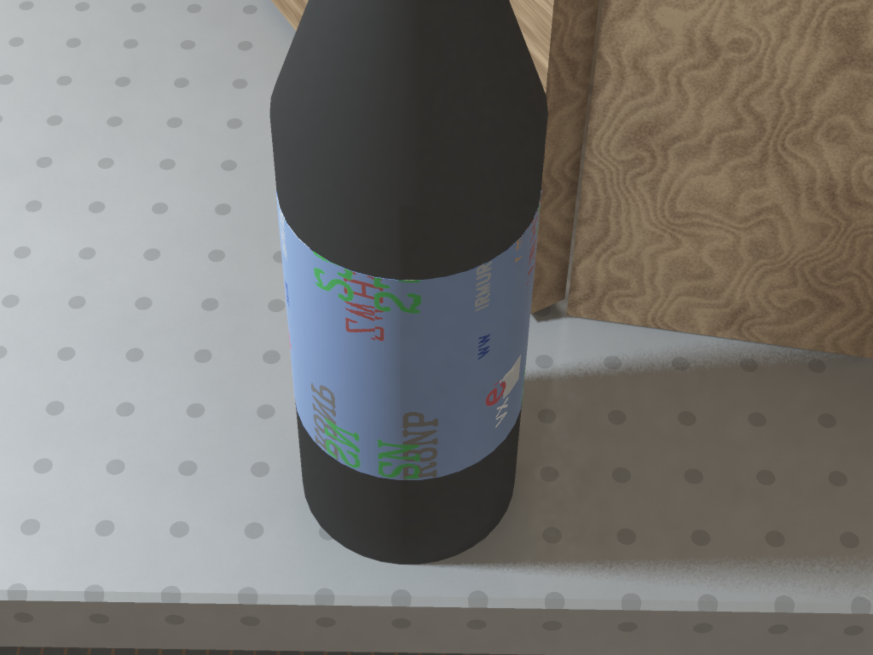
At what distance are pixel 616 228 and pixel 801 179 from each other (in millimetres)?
55

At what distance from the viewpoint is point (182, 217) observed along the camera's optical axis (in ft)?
1.67

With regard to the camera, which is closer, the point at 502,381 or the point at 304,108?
the point at 304,108

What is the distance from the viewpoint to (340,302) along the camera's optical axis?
351 mm

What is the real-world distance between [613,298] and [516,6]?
0.345 ft

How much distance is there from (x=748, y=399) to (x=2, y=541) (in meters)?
0.22

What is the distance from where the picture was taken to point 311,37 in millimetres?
317

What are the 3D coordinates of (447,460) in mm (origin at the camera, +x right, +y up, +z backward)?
(3, -33, -393)

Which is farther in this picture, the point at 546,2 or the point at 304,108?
the point at 546,2

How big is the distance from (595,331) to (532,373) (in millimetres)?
26

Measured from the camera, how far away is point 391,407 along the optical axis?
0.37m

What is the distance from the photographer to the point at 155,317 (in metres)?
0.48

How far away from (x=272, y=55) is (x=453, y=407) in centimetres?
22.7

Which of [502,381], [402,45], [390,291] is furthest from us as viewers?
[502,381]

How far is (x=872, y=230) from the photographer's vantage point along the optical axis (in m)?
0.43

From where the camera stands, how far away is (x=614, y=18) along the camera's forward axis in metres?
0.40

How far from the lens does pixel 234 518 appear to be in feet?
1.43

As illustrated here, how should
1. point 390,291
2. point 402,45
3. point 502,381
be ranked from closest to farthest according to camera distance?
point 402,45 < point 390,291 < point 502,381

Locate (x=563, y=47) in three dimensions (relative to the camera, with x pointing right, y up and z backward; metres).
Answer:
(0.032, 0.071, -0.403)

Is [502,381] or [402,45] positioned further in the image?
[502,381]

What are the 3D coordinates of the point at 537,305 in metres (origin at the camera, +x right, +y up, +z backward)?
(0.031, 0.007, -0.479)

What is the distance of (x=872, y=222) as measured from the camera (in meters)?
0.43

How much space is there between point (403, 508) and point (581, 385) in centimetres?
8.5
